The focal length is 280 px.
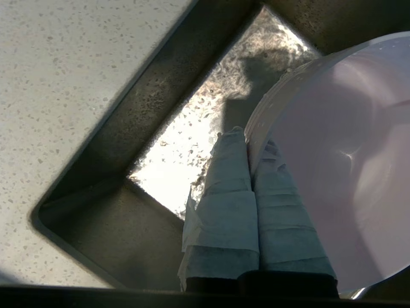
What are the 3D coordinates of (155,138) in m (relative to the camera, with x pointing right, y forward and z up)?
(-0.081, 0.458, 0.026)

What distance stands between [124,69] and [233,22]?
0.22m

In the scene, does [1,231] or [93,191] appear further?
[93,191]

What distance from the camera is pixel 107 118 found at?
10.13 inches

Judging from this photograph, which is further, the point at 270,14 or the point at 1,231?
the point at 270,14

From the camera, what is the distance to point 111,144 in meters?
0.32

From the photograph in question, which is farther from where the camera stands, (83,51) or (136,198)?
(136,198)

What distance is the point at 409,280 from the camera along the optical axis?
0.43 metres

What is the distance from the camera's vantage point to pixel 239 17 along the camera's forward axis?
399mm

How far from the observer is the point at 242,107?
1.510ft

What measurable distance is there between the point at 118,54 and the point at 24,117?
0.10 m

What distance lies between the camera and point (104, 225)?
0.34m

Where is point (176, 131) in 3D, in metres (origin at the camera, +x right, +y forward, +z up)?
(-0.046, 0.458, 0.037)

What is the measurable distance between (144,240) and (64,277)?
0.390 ft

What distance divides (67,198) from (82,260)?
2.93 inches

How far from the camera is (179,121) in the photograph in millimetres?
456

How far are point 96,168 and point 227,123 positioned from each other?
221mm

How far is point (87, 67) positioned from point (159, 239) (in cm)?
25.7

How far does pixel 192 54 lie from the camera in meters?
0.34

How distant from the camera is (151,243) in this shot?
14.99 inches

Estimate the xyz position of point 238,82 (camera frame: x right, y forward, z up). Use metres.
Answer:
(0.055, 0.451, 0.118)
